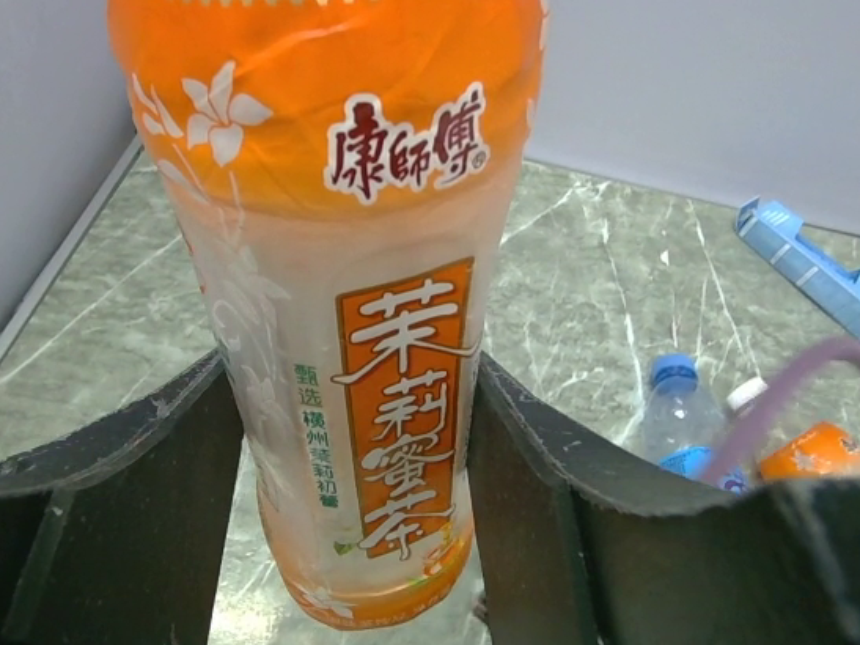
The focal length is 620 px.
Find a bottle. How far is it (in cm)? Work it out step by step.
Position in the image: (686, 420)
Edges: (647, 408), (727, 424)
Apparent size = √((727 - 647)² + (424 - 408)²) = 82 px
Physical size ≈ 6.4 cm
Distance = focal length × physical size / apparent size = 620 × 6.4 / 82 = 48.4 cm
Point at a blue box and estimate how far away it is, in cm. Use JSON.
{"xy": [849, 294], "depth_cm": 53.7}
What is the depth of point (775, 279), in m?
0.578
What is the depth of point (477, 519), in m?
0.124
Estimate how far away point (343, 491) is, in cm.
12.2
